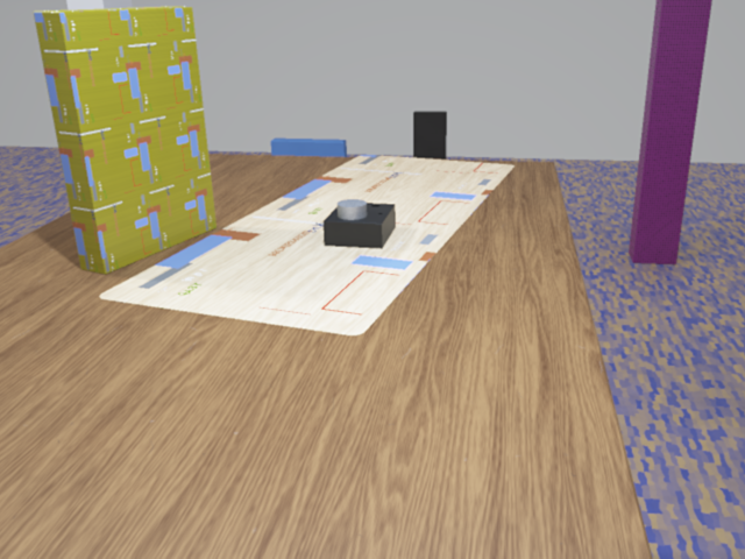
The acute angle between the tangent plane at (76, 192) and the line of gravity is 0 degrees.
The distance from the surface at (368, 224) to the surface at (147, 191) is 22 centimetres.
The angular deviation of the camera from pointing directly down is 68 degrees.
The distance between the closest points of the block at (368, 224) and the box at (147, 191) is 14 centimetres.
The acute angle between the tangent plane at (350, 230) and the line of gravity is 0 degrees.
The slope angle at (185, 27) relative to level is 90 degrees.
